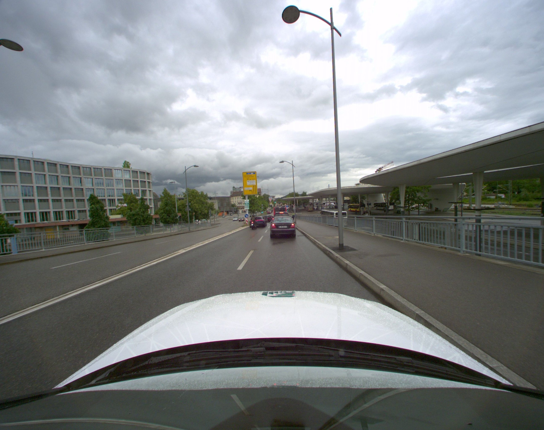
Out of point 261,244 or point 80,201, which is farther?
point 80,201

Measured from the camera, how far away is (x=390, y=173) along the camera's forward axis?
18.4m

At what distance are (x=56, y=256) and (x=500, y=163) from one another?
23.9 m

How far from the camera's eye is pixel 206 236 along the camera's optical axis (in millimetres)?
16817

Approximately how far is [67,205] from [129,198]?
2885cm

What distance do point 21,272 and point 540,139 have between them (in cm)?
1959

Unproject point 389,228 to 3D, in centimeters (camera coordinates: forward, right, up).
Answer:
(894, 500, -62)

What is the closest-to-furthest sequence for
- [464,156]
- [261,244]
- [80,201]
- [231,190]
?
1. [261,244]
2. [464,156]
3. [231,190]
4. [80,201]

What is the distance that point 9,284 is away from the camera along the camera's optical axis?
5.21 metres

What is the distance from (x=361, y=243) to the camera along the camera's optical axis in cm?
813

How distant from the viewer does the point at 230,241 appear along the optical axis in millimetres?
11848

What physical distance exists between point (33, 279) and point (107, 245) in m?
8.74

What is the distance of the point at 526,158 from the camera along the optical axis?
34.1 ft

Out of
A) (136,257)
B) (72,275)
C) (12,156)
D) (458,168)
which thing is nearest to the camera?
(72,275)

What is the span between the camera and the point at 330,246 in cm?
813

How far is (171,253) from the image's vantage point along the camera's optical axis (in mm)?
8815

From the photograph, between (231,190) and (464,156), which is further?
(231,190)

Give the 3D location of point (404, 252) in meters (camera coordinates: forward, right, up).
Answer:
(6.09, 3.86, -1.13)

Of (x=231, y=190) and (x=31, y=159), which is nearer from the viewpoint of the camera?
(x=231, y=190)

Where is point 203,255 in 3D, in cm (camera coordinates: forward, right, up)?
(781, -279, -158)

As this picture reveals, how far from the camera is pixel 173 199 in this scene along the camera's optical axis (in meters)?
62.4

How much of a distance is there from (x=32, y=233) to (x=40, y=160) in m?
75.2

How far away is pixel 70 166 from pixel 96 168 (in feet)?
21.6
